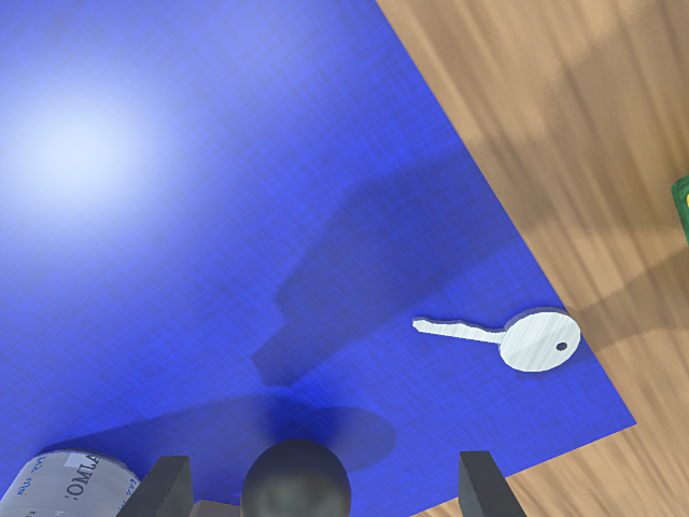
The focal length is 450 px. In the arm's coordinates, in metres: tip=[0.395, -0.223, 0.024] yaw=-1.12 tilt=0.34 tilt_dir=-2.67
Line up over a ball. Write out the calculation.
Ball: pixel (296, 483)
Going straight down, the gripper lands at: (327, 385)
Gap right in the image ~ -0.011 m
Gap up in the image ~ -0.018 m
Image right, in the arm's axes = (cos(yaw), sin(yaw)) = (cos(-1.12), sin(-1.12)) = (0.436, -0.900)
Image up, in the arm's axes = (-sin(yaw), cos(yaw)) = (0.900, 0.436)
Move = gap right * image right + gap up * image up = -0.011 * (0.436, -0.900) + (-0.018) * (0.900, 0.436) = (-0.021, 0.002) m
Target = tip + move = (0.395, -0.223) + (-0.021, 0.002) = (0.374, -0.221) m
Distance to move = sqrt((-0.021)**2 + 0.002**2) = 0.021 m
Lined up before moving (within 0.02 m)? 0.021 >= 0.02, so no
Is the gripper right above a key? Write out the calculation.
Key: pixel (519, 336)
Going straight down, the gripper lands at: (327, 385)
Gap right in the image ~ 0.069 m
Gap up in the image ~ 0.025 m
Image right, in the arm's axes = (cos(yaw), sin(yaw)) = (cos(-1.12), sin(-1.12)) = (0.436, -0.900)
Image up, in the arm's axes = (-sin(yaw), cos(yaw)) = (0.900, 0.436)
Move = gap right * image right + gap up * image up = 0.069 * (0.436, -0.900) + 0.025 * (0.900, 0.436) = (0.053, -0.051) m
Target = tip + move = (0.395, -0.223) + (0.053, -0.051) = (0.448, -0.274) m
Distance to move = sqrt(0.053**2 + (-0.051)**2) = 0.074 m
Lined up (within 0.02 m)? 0.074 >= 0.02, so no
